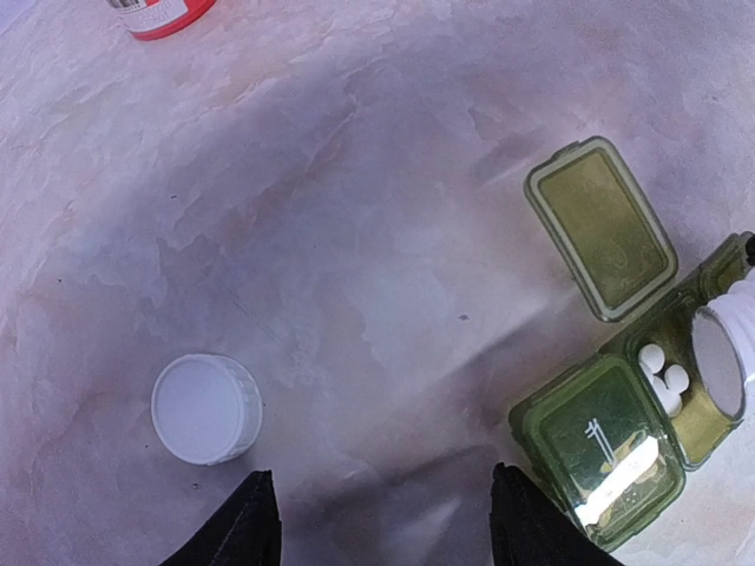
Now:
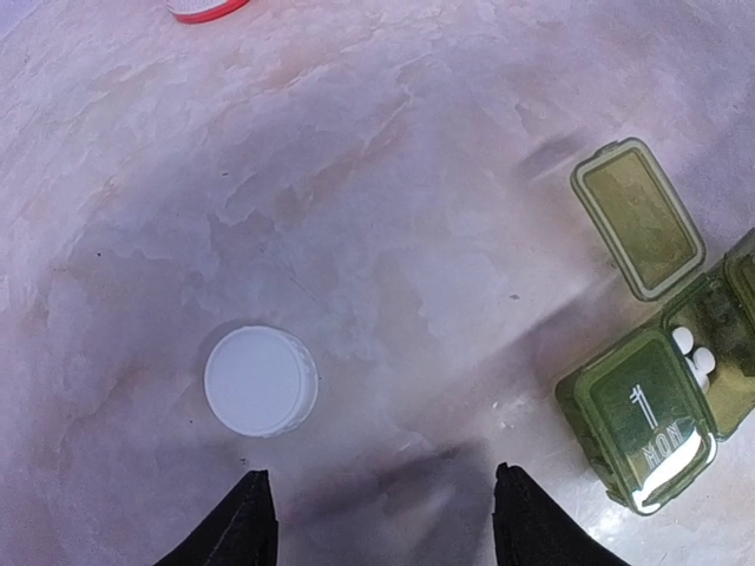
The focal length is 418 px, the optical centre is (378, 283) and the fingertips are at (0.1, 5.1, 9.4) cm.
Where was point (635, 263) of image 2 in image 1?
[596, 280]
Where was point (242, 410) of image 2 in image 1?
[187, 438]
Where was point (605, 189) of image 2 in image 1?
[563, 196]
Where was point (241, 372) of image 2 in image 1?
[184, 401]
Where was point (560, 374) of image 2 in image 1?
[515, 399]
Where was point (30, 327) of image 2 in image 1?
[1, 352]
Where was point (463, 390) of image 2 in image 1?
[408, 417]
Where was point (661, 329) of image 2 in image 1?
[623, 354]
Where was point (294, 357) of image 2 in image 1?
[232, 386]
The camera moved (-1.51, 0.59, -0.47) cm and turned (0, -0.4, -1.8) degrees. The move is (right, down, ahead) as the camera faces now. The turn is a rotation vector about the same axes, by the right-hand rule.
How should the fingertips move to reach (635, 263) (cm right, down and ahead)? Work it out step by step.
Same point in image 1: (596, 280)
Lens distortion: too large to triangulate
Estimated depth ≈ 9.2 cm
Right of the camera ≈ 6.5 cm
Down from the camera ≈ -0.5 cm
Offset = (right, down, depth) - fingertips = (6.5, -0.5, 9.2) - (0.1, 5.1, 9.4) = (6.4, -5.6, -0.2) cm
Between the fingers? no
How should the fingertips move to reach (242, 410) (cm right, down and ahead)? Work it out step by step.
Same point in image 1: (187, 438)
Lens distortion: too large to triangulate
Estimated depth ≈ 10.0 cm
Right of the camera ≈ -3.5 cm
Down from the camera ≈ 3.3 cm
Offset = (right, down, depth) - fingertips = (-3.5, 3.3, 10.0) - (0.1, 5.1, 9.4) = (-3.6, -1.8, 0.6) cm
Between the fingers? maybe
